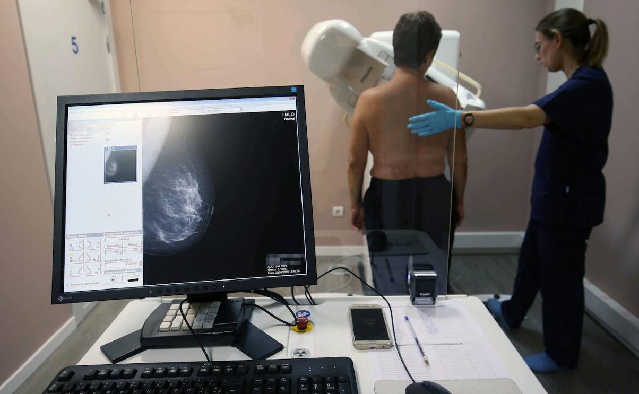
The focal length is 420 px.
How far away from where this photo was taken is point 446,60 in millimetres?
1718

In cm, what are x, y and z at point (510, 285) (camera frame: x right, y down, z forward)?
(119, 55, 260)

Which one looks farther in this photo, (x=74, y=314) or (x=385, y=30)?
(x=74, y=314)

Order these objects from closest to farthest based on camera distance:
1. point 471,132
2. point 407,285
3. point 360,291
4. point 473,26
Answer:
point 407,285, point 360,291, point 471,132, point 473,26

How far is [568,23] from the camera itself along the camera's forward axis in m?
1.67

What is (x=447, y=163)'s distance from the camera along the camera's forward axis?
60.8 inches

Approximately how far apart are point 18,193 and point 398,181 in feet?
5.21

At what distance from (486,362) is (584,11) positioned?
101 inches

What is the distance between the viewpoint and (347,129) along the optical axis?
156 cm

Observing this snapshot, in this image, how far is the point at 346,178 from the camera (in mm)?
1609

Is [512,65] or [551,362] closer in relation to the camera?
[551,362]

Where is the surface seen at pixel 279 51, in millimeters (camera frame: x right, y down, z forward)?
(-131, -477, 1377)

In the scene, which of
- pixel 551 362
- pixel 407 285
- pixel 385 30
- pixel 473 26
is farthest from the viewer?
pixel 473 26

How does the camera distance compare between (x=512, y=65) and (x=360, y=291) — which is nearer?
(x=360, y=291)

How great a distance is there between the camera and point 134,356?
77 centimetres

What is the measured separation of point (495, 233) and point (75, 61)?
2892 millimetres

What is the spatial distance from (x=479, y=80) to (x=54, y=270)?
9.29ft

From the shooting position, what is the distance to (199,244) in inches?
30.3

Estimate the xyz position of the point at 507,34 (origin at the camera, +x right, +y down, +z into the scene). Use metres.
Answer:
(1.25, -1.08, 2.78)

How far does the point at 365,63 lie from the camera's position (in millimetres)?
1511

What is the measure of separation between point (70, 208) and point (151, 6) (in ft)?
2.46

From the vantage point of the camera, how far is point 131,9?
49.1 inches

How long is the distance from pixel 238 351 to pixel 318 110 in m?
0.93
